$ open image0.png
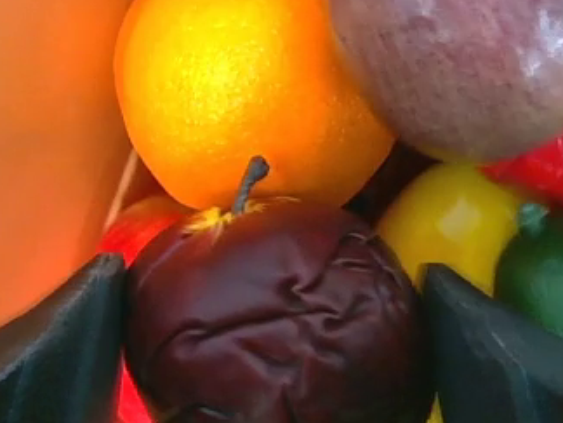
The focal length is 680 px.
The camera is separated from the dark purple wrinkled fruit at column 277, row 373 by 10.9 cm.
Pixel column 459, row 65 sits 10.5 cm from the camera.
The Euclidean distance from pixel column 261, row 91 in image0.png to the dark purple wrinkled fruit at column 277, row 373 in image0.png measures 6.4 cm.
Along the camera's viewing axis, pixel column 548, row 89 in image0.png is 10.4 cm out.
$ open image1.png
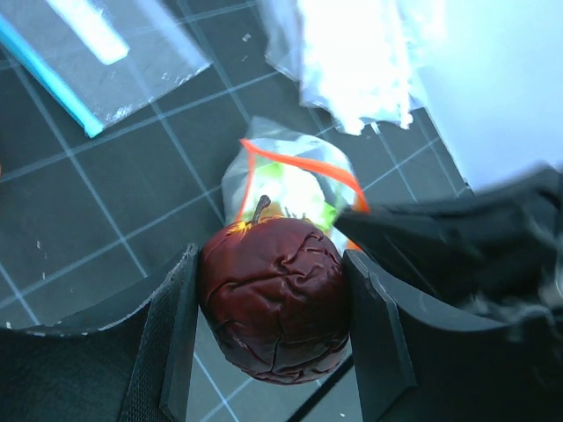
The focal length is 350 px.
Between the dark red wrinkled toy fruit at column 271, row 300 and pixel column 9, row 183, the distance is 35.0 cm.
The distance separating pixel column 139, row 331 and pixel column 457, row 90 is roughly 71.2 cm.
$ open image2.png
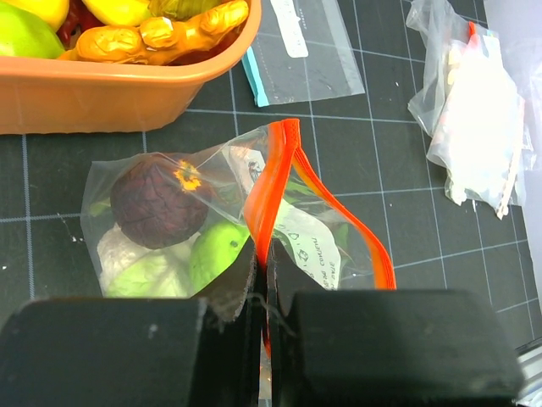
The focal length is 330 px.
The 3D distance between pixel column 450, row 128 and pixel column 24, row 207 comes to 54.6 cm.
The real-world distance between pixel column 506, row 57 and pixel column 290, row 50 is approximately 51.6 cm.
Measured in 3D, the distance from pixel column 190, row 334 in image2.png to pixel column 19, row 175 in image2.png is 34.3 cm.
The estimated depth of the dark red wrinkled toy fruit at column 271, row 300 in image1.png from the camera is 11.7 cm.
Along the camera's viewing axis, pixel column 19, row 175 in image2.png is 29.5 cm out.
